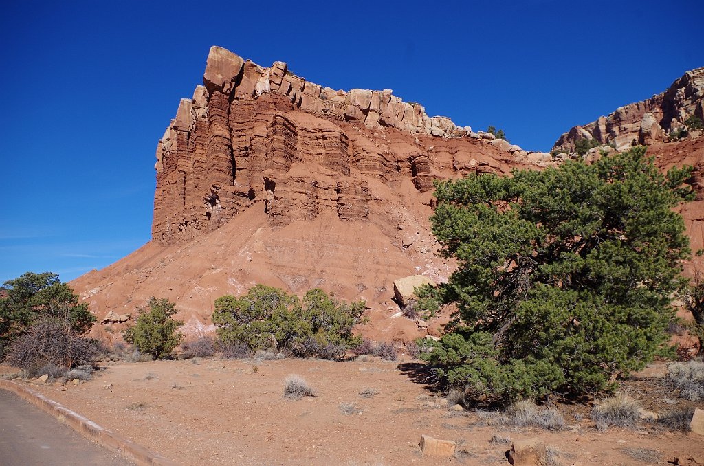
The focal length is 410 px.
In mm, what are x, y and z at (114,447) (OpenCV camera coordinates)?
(-4034, 3648, 7008)

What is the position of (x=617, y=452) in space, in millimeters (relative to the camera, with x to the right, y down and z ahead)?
(4341, 3589, 6742)

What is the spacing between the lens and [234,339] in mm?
23359

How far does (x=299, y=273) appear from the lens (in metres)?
40.6

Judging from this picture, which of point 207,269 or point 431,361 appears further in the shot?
point 207,269

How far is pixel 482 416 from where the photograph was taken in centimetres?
938

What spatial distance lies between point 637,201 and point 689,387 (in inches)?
187

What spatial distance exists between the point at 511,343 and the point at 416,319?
22838 mm

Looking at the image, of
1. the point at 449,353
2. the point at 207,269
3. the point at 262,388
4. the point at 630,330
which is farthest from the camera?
the point at 207,269

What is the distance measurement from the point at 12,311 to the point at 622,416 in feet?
88.9

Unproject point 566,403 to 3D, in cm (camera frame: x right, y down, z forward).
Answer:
(527, 420, 1016)

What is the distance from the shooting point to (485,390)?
10.2 metres

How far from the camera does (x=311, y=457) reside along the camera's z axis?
7023 mm

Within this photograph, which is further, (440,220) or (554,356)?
(440,220)

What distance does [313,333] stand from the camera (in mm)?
23609

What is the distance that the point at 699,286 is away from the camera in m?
16.8

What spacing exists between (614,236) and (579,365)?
357 cm

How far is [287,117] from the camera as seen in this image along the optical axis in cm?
5153

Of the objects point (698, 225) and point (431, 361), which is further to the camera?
point (698, 225)

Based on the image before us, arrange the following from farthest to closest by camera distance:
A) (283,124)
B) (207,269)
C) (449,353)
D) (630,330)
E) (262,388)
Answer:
(283,124), (207,269), (262,388), (449,353), (630,330)

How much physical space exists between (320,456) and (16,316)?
22437 millimetres

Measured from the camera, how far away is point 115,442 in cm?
704

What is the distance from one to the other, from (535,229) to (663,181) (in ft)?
11.7
